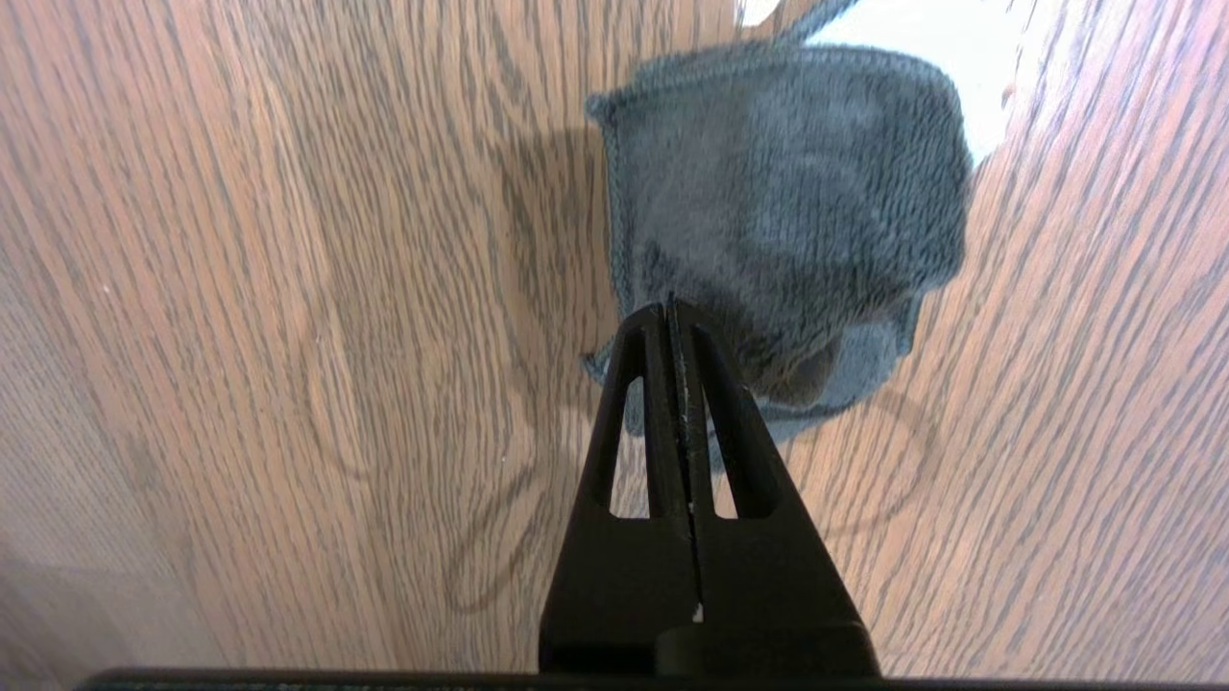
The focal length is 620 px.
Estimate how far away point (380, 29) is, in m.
0.18
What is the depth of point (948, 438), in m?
0.23
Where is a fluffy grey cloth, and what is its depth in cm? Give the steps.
Location: (714, 135)
Opposite edges: (736, 46), (855, 401)
Size in the image = sqrt((855 - 736)^2 + (401 - 46)^2) = 374 px
Actual size ≈ 11.0 cm
Depth = focal length * actual size / size in the image = 620 * 11.0 / 374 = 18.2 cm
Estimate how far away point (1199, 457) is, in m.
0.22
